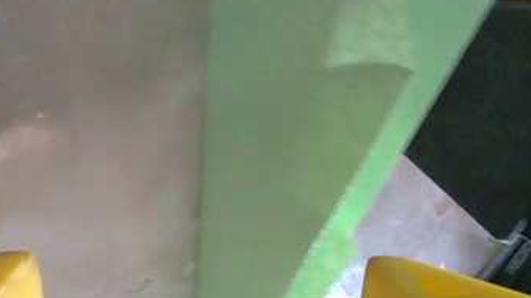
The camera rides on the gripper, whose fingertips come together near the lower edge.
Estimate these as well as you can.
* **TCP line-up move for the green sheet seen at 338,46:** Right: 1 inch and up: 1 inch.
